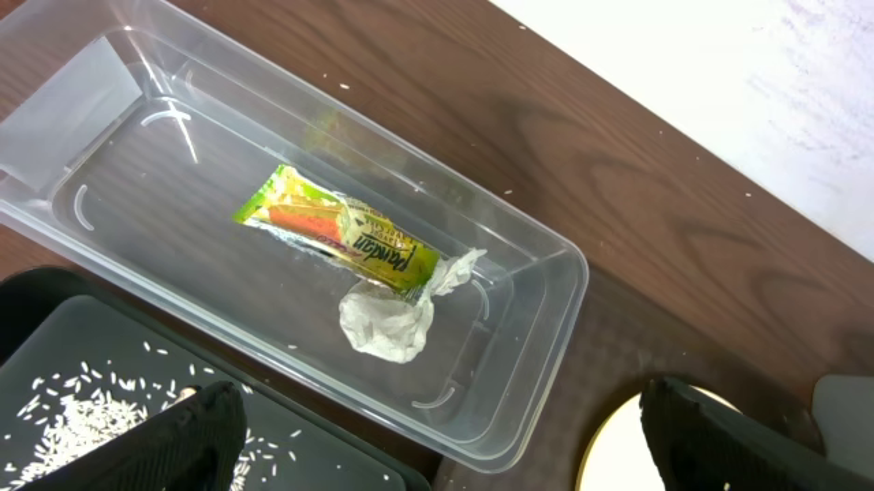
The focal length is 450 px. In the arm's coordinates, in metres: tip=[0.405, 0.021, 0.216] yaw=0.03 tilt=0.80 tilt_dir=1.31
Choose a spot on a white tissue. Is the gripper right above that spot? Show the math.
White tissue: pixel (384, 322)
Where the gripper would land: (346, 390)
Offset right in the image: about 0.020 m
Offset up in the image: about 0.042 m
Image right, in the arm's axes = (cos(yaw), sin(yaw)) = (cos(0.03), sin(0.03)) = (1.000, 0.030)
Image up, in the arm's axes = (-sin(yaw), cos(yaw)) = (-0.030, 1.000)
Move = offset right * image right + offset up * image up = 0.020 * (1.000, 0.030) + 0.042 * (-0.030, 1.000) = (0.019, 0.043) m
New position = tip + move = (0.405, 0.021) + (0.019, 0.043) = (0.424, 0.064) m
Distance to move = sqrt(0.019^2 + 0.043^2) = 0.047 m
Lined up (within 0.02 m)? 0.047 >= 0.02, so no
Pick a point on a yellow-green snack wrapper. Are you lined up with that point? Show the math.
Yellow-green snack wrapper: pixel (332, 222)
Where the gripper would land: (346, 390)
Offset right in the image: about -0.017 m
Offset up in the image: about 0.109 m
Image right, in the arm's axes = (cos(yaw), sin(yaw)) = (cos(0.03), sin(0.03)) = (1.000, 0.030)
Image up, in the arm's axes = (-sin(yaw), cos(yaw)) = (-0.030, 1.000)
Move = offset right * image right + offset up * image up = -0.017 * (1.000, 0.030) + 0.109 * (-0.030, 1.000) = (-0.020, 0.108) m
New position = tip + move = (0.405, 0.021) + (-0.020, 0.108) = (0.385, 0.129) m
Distance to move = sqrt((-0.020)^2 + 0.108^2) = 0.110 m
Lined up (within 0.02 m)? 0.110 >= 0.02, so no
